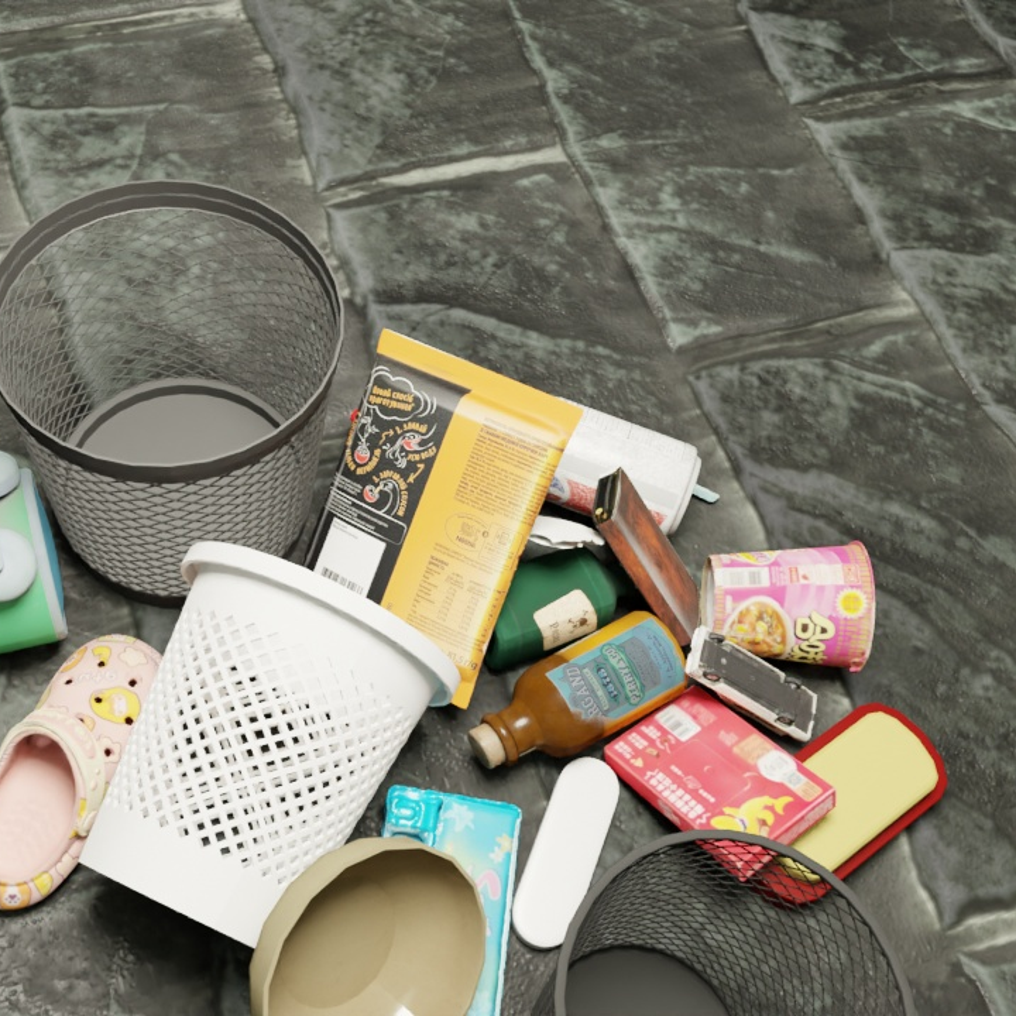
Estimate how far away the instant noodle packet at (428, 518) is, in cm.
89.9
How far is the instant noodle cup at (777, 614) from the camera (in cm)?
94.8
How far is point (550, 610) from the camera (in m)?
0.91
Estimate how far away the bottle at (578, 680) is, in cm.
90.3
